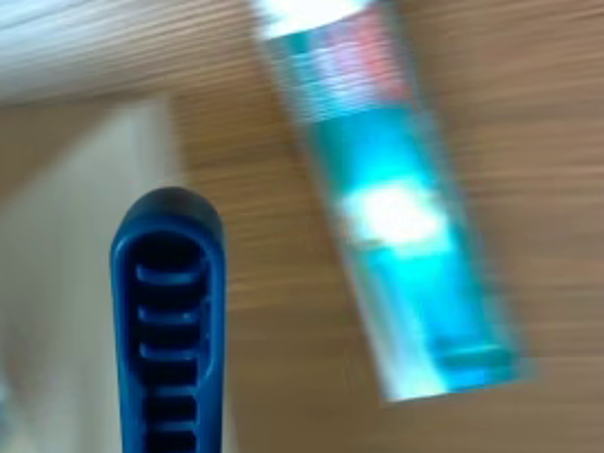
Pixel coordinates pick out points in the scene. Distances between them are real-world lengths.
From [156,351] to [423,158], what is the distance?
135 millimetres

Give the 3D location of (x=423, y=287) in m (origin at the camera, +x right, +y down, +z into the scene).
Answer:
(0.033, 0.017, 0.207)

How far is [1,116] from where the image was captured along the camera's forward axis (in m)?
0.226

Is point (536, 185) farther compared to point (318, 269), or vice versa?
point (318, 269)

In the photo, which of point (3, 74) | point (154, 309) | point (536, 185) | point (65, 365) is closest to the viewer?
point (154, 309)

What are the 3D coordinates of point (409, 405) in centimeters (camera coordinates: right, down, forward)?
(3.5, 6.0, 24.6)

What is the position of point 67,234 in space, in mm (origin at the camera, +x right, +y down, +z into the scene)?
(-57, 2, 171)

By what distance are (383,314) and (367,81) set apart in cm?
7.3

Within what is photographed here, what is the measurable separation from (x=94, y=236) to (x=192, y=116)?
0.176ft

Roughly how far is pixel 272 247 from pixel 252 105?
46 mm

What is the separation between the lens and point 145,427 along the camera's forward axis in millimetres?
70

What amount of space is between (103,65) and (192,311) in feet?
0.551

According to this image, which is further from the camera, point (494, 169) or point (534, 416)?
point (534, 416)

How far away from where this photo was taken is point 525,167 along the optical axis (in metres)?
0.202

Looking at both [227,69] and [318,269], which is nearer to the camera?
[227,69]

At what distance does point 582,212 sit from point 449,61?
0.176 feet

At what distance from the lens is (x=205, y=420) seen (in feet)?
0.236

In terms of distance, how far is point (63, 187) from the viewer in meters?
0.169

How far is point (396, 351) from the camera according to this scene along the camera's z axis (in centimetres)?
23.0

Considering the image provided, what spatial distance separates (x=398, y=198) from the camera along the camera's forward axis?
19.4 centimetres

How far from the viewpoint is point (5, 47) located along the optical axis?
0.729 feet

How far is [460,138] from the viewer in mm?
202

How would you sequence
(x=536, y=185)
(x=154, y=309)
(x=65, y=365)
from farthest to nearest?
(x=536, y=185) > (x=65, y=365) > (x=154, y=309)
